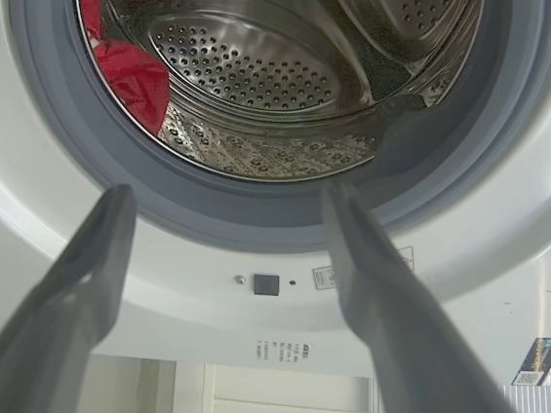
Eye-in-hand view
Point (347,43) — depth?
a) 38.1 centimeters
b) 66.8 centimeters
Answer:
b
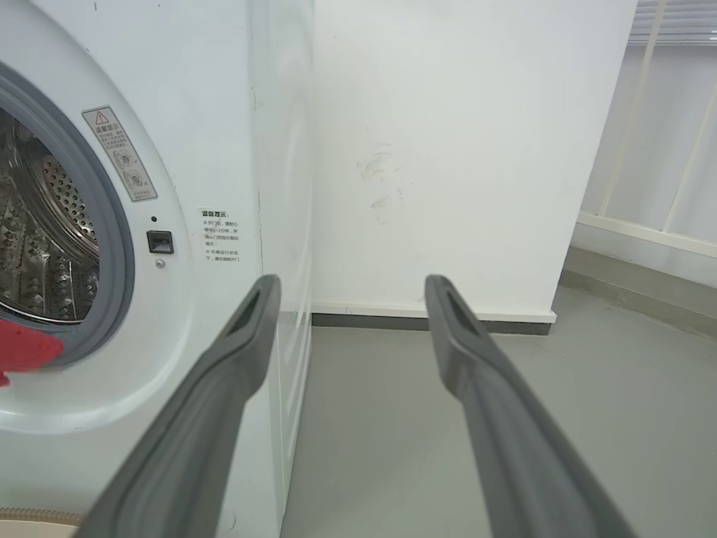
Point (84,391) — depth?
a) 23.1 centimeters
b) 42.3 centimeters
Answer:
b
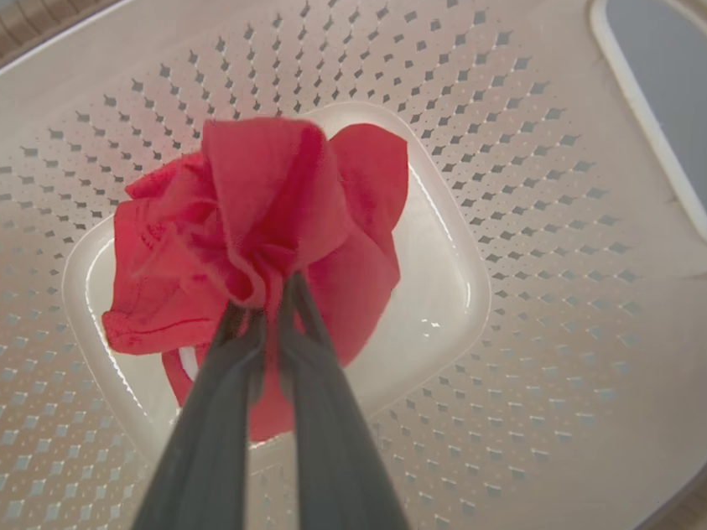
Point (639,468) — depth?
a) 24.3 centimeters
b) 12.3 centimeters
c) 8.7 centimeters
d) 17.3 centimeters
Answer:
d
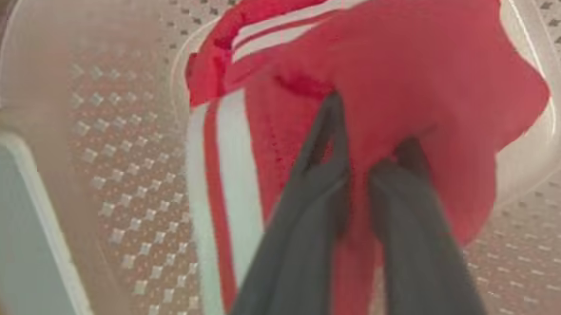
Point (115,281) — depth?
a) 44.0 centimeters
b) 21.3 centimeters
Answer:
b
